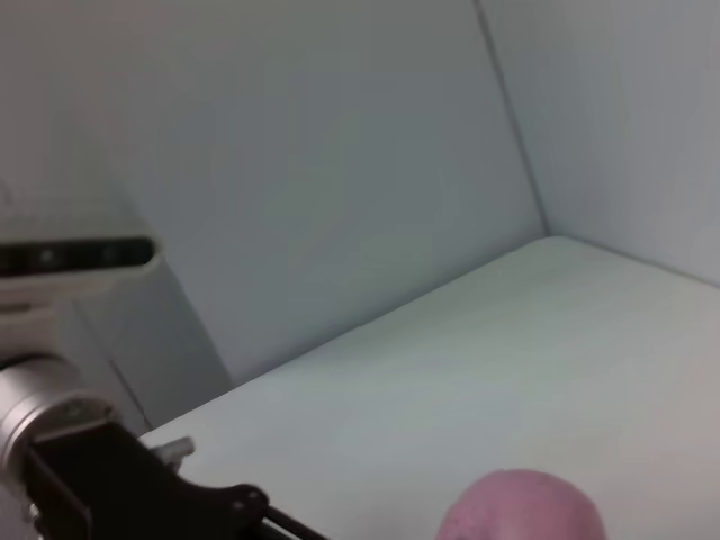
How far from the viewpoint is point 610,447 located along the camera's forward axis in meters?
0.45

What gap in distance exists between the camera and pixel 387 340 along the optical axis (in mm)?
698

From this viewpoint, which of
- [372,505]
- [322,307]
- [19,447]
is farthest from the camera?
[322,307]

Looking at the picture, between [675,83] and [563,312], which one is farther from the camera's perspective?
[563,312]

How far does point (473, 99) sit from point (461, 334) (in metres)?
0.26

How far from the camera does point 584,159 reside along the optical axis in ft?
2.15

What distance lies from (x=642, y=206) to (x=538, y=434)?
24.4 centimetres

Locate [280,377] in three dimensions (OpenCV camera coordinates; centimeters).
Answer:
(-9.1, 11.1, 71.6)

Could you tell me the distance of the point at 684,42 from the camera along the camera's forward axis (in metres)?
0.48

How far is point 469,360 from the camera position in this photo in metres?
0.60

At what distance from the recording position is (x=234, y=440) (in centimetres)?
63.5

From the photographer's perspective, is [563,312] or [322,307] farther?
[322,307]

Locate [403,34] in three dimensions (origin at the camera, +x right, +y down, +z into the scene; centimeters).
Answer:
(3.6, -24.0, 69.2)

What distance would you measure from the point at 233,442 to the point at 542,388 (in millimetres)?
287

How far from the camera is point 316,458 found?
0.56 m

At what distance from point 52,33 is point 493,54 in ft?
1.39

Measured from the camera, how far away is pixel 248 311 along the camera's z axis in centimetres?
72.6
